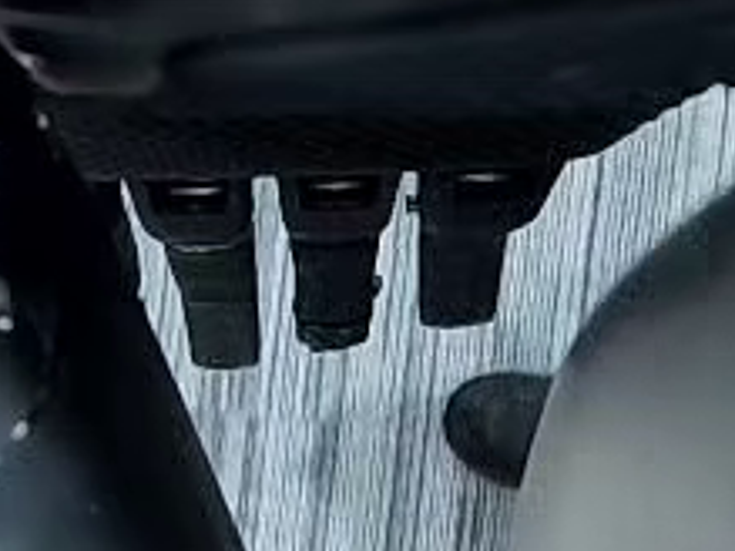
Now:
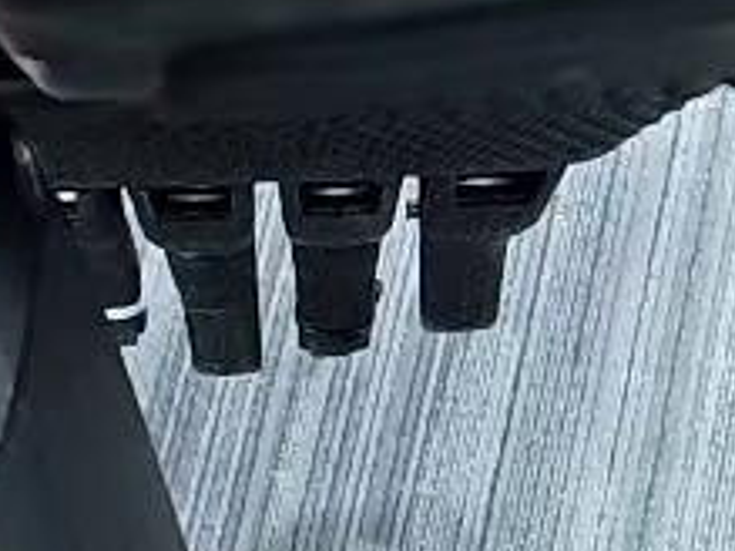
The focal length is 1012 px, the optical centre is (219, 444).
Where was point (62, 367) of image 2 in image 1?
on the gripper
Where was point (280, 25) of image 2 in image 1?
on the gripper
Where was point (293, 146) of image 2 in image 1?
on the gripper
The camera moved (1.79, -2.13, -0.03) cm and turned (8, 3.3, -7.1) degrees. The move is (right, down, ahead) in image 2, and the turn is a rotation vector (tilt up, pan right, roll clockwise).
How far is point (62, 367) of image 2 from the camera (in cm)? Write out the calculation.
In image 1: it moves with the camera, so can't triangulate
Depth ≈ 6.5 cm
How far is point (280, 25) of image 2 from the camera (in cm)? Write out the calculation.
In image 1: it moves with the camera, so can't triangulate
Depth ≈ 5.5 cm
